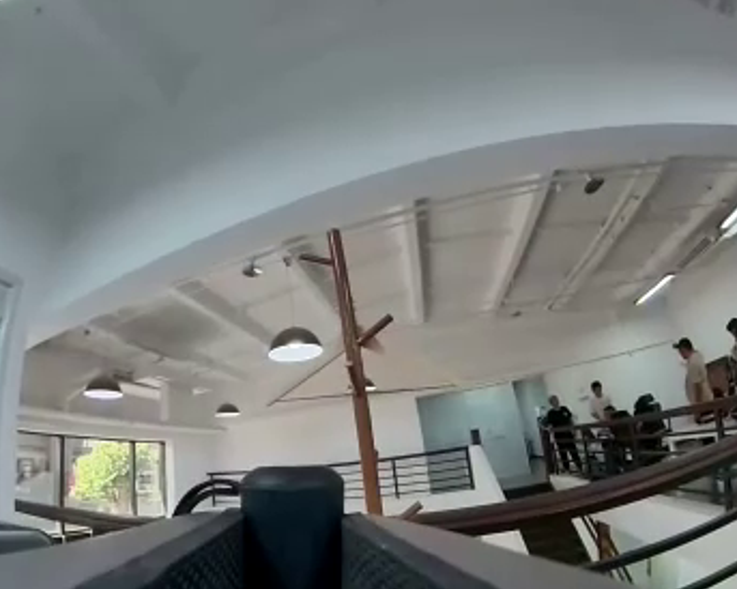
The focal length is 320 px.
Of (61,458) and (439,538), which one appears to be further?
(61,458)

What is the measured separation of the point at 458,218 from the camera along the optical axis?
4444 millimetres

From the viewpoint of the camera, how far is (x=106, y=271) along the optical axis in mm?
1581

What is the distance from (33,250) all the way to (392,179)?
100.50 inches

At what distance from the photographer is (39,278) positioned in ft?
5.466

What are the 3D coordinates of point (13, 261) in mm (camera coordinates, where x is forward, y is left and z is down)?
(1485, 2442, -376)

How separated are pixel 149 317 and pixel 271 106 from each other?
152.12 inches

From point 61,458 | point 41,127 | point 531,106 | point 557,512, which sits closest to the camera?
point 557,512

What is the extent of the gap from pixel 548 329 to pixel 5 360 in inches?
321.56

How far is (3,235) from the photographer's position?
143.6cm

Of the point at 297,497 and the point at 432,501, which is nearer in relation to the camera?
the point at 297,497

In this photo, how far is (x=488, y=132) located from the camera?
55.47 inches

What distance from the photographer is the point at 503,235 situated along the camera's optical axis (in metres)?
4.861

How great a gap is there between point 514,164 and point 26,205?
3217mm

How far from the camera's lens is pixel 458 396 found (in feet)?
22.033

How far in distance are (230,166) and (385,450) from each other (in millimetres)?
6103

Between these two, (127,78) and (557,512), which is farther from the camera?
(127,78)

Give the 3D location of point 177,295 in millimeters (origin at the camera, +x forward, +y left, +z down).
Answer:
(3828, 2500, -57)

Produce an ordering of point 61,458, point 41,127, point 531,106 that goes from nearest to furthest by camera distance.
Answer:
point 531,106 < point 41,127 < point 61,458

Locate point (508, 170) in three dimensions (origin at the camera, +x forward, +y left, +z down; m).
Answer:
(1.513, -0.656, -0.579)

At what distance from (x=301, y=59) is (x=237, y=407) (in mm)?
6534

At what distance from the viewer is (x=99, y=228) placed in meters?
1.812

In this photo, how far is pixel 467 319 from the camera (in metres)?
6.962
